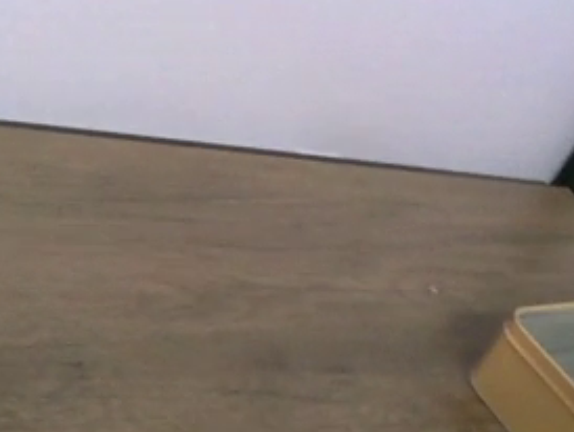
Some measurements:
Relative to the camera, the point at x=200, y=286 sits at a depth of 530 mm.
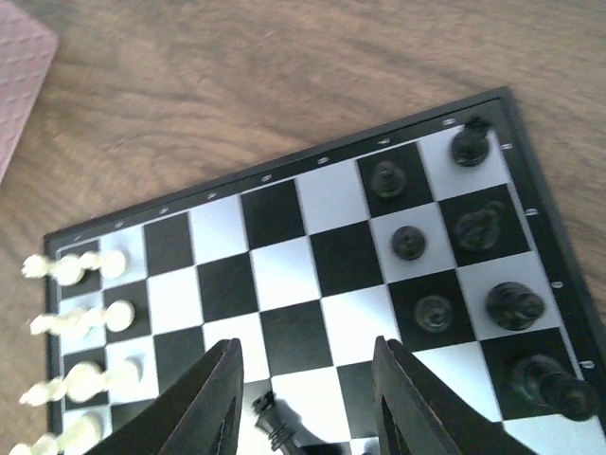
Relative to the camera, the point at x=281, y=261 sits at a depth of 187 mm.
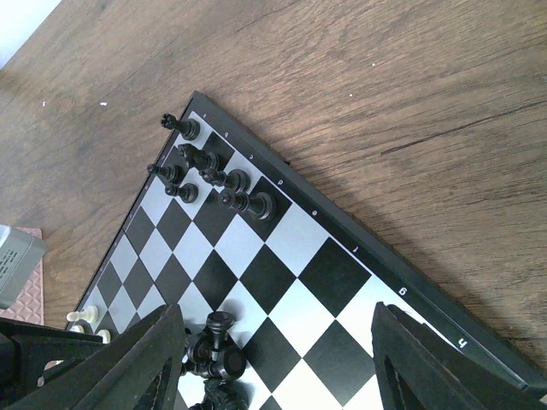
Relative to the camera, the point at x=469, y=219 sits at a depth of 164 mm.
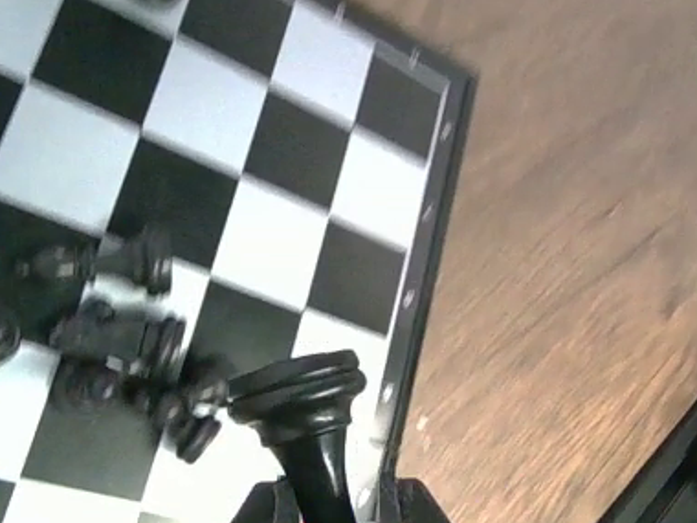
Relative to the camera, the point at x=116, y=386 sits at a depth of 182 mm.
